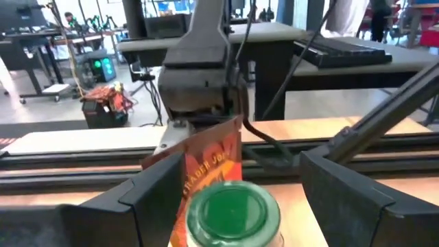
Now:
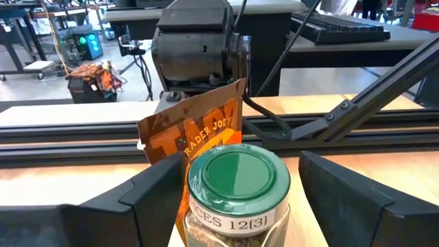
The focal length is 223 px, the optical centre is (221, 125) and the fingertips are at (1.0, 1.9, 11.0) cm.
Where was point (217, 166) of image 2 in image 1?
[214, 204]
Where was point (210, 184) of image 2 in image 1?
[206, 222]
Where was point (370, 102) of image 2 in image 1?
[370, 129]
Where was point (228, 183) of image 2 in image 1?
[223, 222]
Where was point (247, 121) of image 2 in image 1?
[248, 147]
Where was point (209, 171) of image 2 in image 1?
[206, 209]
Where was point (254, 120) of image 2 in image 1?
[256, 146]
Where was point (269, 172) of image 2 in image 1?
[261, 210]
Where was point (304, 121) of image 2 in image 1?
[308, 147]
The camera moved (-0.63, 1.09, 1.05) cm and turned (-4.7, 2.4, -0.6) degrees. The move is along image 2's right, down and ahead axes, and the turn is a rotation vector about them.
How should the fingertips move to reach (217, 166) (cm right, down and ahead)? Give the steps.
Same point in image 1: (214, 204)
Lens distortion: small
Corrected for the turn = (214, 204) rotated by (4.7, -2.4, 0.6) degrees = (204, 184)
Shift in y = 184 - 166 = 18 px
Pixels from centre = 184 - 125 = 59 px
Depth = (focal length * move down - pixels from centre * move ahead) / shift = (223 * 1.09 - 59 * 1.05) / 18 = (243.07 - 61.95) / 18 = 181.12 / 18 = 10.1 cm
Right of the camera = (x - centre x) * depth / focal length = (217 - 221) * 10.1 / 223 = -0.2 cm
Down from the camera = (y - centre y) * depth / focal length = (166 - 125) * 10.1 / 223 = 1.9 cm
From the fingertips = (right, down, depth) - fingertips = (-0.2, 1.9, 10.1) - (1.0, 1.9, 11.0) = (-1.2, 0.0, -0.9) cm
Between the fingers? yes
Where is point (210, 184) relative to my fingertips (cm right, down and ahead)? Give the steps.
Same point in image 1: (206, 222)
Lens distortion: small
Corrected for the turn = (206, 222) rotated by (4.7, -2.4, 0.6) degrees = (196, 201)
Shift in y = 201 - 184 = 17 px
Pixels from centre = 201 - 125 = 76 px
Depth = (focal length * move down - pixels from centre * move ahead) / shift = (223 * 1.09 - 76 * 1.05) / 17 = (243.07 - 79.8) / 17 = 163.27 / 17 = 9.6 cm
Right of the camera = (x - centre x) * depth / focal length = (210 - 221) * 9.6 / 223 = -0.5 cm
Down from the camera = (y - centre y) * depth / focal length = (184 - 125) * 9.6 / 223 = 2.5 cm
From the fingertips = (right, down, depth) - fingertips = (-0.5, 2.5, 9.6) - (1.0, 1.9, 11.0) = (-1.5, 0.6, -1.4) cm
Between the fingers? yes
